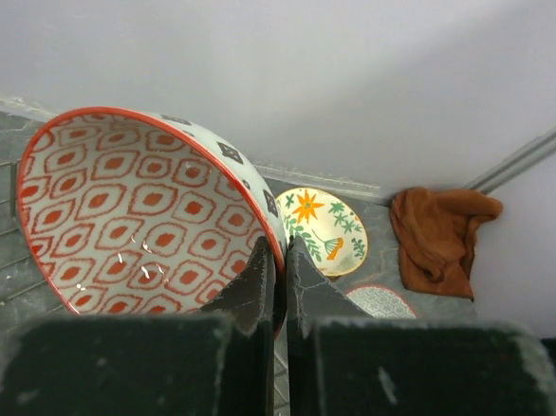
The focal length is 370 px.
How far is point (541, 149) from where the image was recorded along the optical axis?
0.640 metres

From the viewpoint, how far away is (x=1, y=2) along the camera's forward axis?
33.5 cm

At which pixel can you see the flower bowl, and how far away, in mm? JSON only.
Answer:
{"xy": [323, 231], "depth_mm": 475}

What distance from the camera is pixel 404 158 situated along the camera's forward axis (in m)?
0.622

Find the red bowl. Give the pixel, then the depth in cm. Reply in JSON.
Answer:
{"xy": [146, 224], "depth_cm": 18.6}

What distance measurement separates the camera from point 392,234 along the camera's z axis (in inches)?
26.20

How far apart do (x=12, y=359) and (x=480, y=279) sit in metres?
0.824

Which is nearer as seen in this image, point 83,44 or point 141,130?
point 141,130

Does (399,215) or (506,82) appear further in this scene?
(399,215)

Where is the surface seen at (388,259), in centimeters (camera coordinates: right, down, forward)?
(18.8, 8.7, 62.4)

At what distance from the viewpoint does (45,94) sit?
16.32 inches

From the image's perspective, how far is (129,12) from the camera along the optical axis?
351 millimetres

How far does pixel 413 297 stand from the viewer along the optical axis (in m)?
0.605

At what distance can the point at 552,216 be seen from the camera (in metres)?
0.625

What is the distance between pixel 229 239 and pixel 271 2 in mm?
281

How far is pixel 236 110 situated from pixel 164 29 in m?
0.128

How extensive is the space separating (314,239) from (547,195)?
1.530ft

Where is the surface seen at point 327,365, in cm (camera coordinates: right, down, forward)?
(0.4, 1.4, 3.3)

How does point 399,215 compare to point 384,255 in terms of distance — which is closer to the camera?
point 384,255
